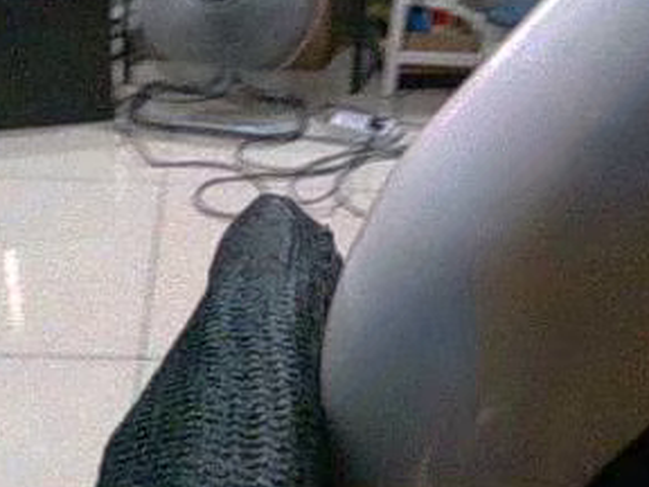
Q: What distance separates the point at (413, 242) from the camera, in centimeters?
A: 6.1 centimeters.
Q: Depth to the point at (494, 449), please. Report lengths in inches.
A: 2.5 inches.
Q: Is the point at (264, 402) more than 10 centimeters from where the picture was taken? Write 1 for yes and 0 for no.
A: 0
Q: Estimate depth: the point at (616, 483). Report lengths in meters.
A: 0.068 meters.
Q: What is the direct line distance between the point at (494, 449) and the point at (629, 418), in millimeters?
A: 9 millimeters.
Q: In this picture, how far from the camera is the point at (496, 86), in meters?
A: 0.060 meters.
